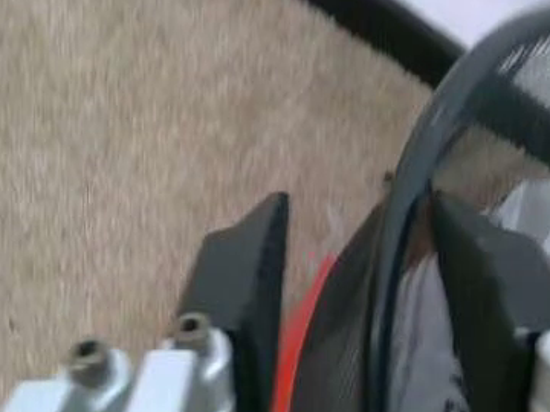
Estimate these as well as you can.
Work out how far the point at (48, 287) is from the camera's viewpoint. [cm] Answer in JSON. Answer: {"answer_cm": 34.3}
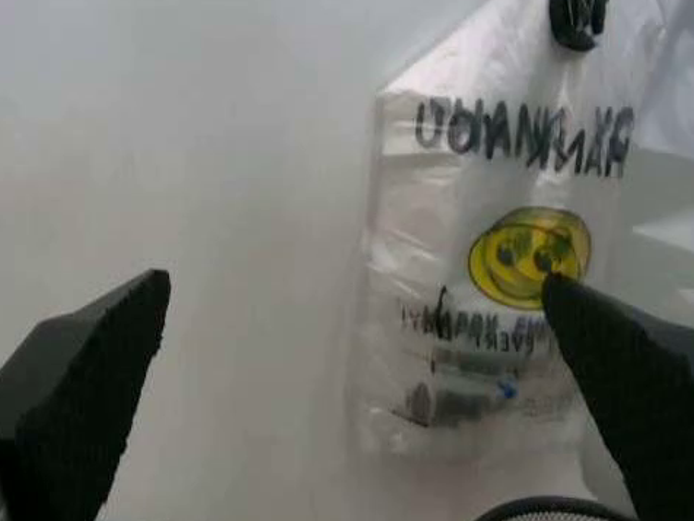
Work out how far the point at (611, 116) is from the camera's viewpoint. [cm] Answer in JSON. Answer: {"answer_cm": 45.8}
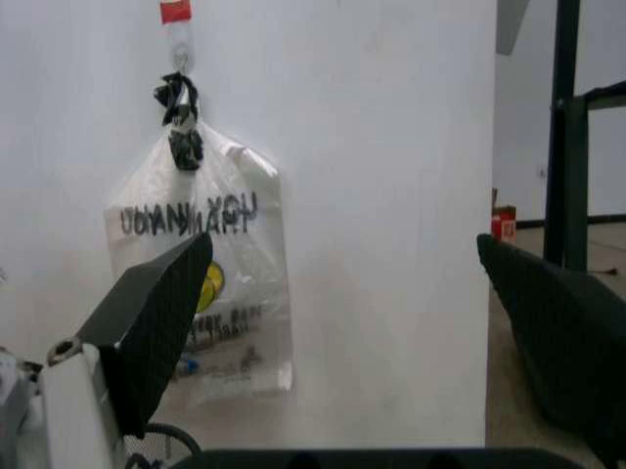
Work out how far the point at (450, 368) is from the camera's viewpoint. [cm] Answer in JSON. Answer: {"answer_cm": 57.0}
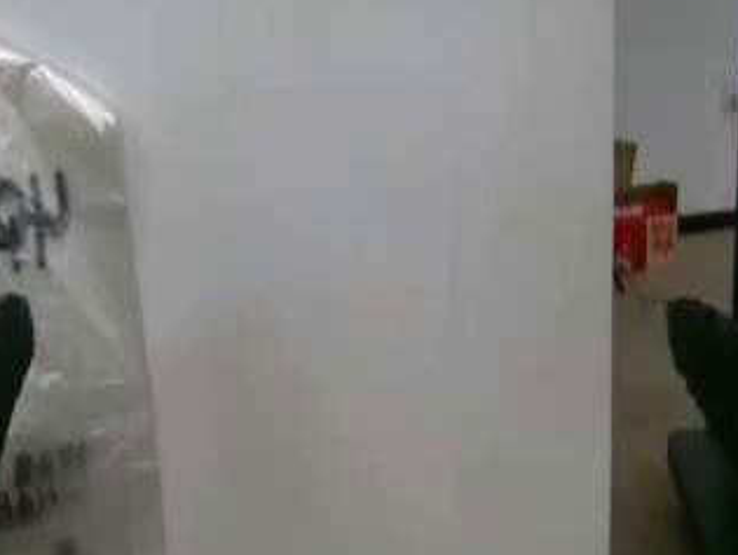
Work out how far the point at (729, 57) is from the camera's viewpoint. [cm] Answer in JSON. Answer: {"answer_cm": 286.1}
